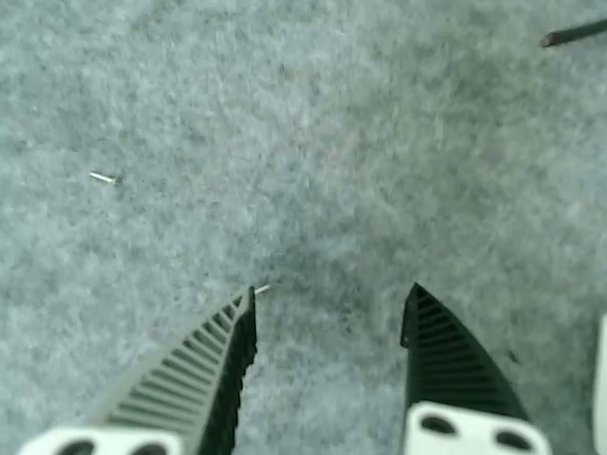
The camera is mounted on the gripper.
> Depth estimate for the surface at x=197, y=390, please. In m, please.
0.079 meters
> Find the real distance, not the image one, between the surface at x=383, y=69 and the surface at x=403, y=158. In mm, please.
25 millimeters
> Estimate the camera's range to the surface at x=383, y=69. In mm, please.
120 millimeters
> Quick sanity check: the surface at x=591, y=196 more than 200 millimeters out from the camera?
No
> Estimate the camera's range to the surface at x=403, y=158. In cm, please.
12.3 centimeters
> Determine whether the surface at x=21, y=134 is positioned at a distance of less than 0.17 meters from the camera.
Yes
